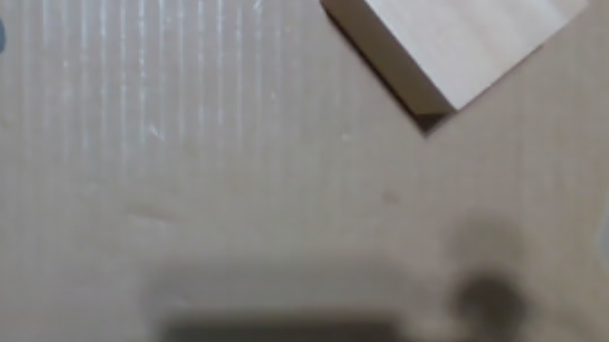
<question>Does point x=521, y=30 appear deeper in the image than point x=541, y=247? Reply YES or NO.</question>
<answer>NO</answer>
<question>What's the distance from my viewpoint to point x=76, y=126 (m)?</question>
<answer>0.409 m</answer>
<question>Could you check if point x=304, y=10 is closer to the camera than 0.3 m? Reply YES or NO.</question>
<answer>NO</answer>
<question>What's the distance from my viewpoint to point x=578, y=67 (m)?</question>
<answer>0.436 m</answer>
